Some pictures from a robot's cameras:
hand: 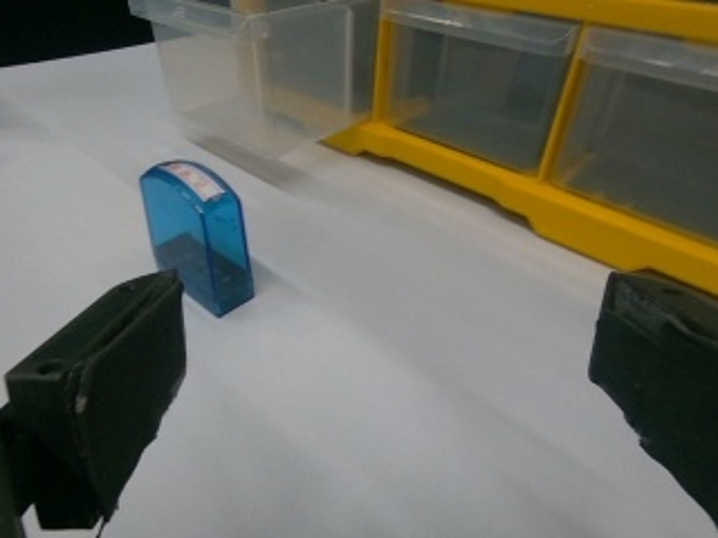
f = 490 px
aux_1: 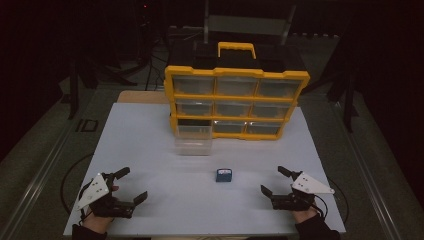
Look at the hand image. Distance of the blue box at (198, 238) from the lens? 19.2 cm
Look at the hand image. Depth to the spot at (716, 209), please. 22.5 cm
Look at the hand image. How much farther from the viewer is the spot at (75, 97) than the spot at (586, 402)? 23.3 cm
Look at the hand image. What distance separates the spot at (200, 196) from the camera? 18.6 cm
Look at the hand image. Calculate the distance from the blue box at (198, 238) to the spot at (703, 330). 16.7 cm
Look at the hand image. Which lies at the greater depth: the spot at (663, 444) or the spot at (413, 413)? The spot at (413, 413)
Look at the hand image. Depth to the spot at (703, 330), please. 6.8 cm
